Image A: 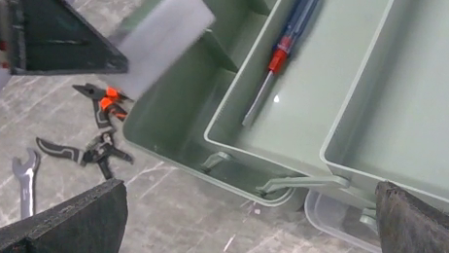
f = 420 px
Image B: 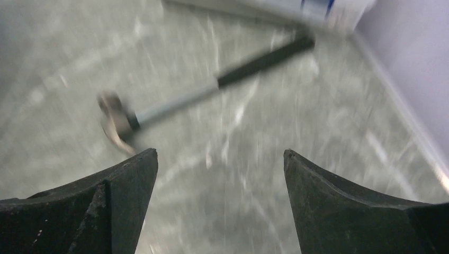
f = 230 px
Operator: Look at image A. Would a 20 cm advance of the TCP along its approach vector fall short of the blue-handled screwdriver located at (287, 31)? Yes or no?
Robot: Yes.
